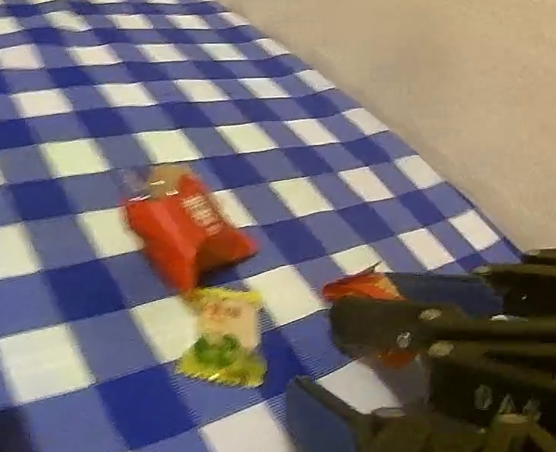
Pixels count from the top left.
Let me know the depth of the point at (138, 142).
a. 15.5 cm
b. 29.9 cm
b
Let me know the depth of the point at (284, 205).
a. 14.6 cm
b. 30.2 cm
b
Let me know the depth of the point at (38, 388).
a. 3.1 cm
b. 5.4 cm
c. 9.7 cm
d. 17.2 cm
d
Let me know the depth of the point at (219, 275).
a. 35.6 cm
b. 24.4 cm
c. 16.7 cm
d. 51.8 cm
b
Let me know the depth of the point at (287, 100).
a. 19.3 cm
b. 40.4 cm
b
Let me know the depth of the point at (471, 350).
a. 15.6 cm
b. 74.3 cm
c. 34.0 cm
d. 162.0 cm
a
